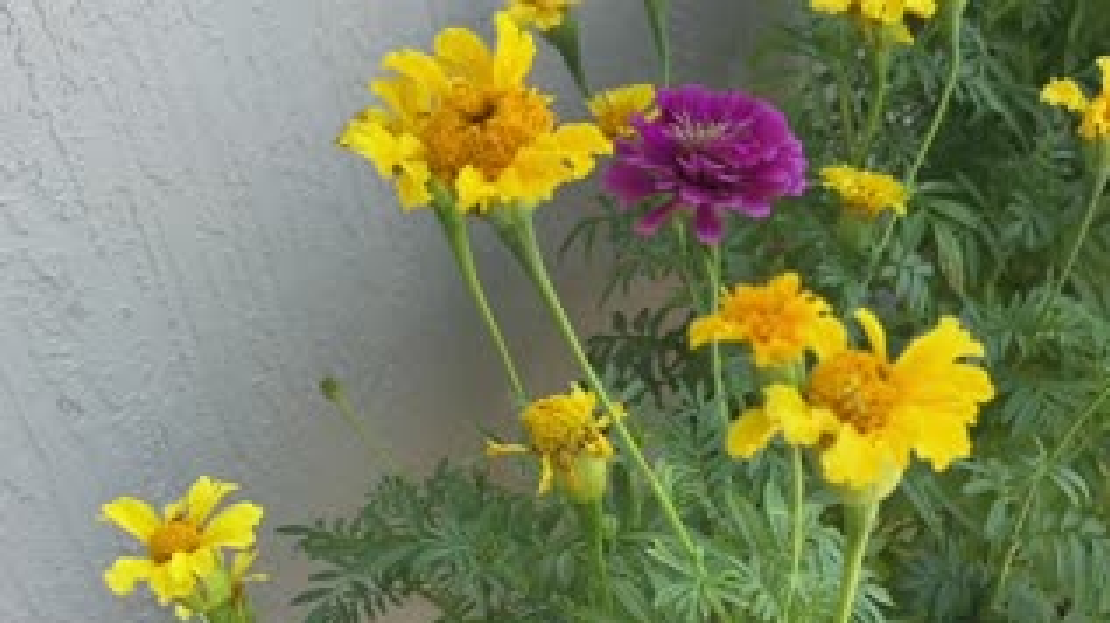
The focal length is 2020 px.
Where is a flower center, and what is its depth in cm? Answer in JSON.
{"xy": [484, 127], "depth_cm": 47.3}
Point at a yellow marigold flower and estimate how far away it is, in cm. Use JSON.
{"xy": [470, 124], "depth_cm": 47.6}
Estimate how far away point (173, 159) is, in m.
0.598
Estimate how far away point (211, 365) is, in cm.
64.0
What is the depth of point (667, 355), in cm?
79.2
